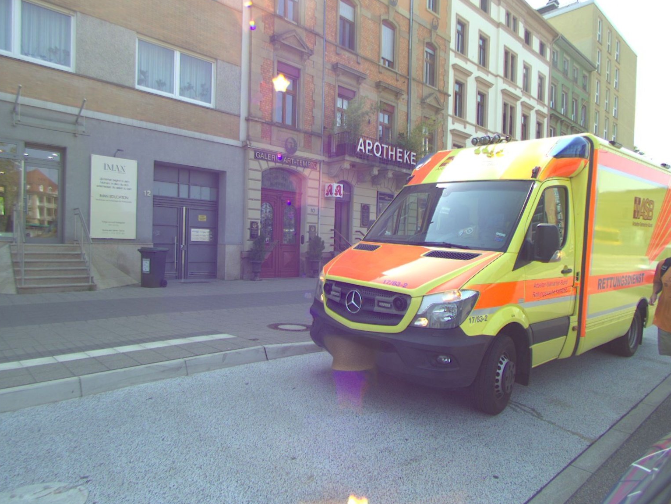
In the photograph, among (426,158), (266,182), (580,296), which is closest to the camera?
(580,296)

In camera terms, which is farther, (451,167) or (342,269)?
(451,167)

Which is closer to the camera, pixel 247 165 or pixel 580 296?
pixel 580 296

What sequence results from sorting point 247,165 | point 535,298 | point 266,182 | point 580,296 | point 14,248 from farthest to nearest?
point 266,182 → point 247,165 → point 14,248 → point 580,296 → point 535,298

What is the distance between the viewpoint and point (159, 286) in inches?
442

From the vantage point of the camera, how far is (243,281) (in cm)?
1370

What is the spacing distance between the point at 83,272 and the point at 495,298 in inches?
385

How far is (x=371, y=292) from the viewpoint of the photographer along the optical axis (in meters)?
4.10

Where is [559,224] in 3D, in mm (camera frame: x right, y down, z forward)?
(1979, -233, 4061)

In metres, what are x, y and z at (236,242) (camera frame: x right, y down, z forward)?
(-3.42, -0.31, 14.69)

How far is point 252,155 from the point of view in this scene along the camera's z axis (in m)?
14.8

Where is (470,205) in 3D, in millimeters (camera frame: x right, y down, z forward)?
(1780, -605, 5975)

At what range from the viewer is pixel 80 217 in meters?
11.1

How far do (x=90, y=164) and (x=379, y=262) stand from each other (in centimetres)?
1028

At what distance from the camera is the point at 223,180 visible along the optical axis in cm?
1454

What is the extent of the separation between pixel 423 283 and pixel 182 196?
38.6 ft

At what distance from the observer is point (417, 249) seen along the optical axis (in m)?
4.27

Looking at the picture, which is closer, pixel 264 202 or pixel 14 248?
pixel 14 248

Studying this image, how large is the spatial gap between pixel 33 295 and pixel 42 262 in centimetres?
153

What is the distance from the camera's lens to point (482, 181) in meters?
4.66

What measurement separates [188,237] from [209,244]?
843 mm

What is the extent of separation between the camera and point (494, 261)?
3.87 meters

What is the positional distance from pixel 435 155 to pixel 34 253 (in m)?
9.44
